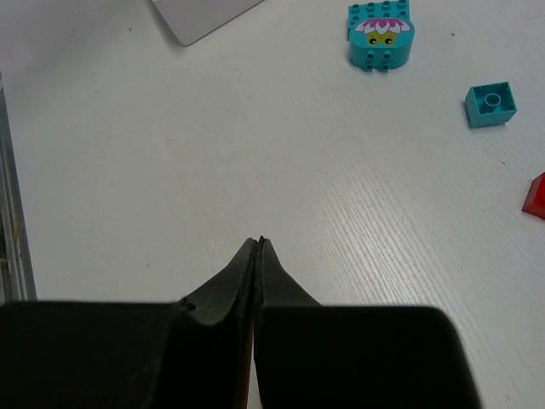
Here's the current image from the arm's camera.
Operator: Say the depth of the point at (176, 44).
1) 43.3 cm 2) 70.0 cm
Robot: 1
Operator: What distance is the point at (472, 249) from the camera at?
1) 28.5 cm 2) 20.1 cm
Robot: 1
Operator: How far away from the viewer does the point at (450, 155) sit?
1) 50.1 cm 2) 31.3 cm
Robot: 2
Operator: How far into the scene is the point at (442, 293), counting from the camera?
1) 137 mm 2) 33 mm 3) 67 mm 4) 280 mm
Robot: 4
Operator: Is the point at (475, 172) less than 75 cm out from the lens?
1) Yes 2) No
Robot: 1
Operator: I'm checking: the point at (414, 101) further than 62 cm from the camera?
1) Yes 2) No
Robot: 2
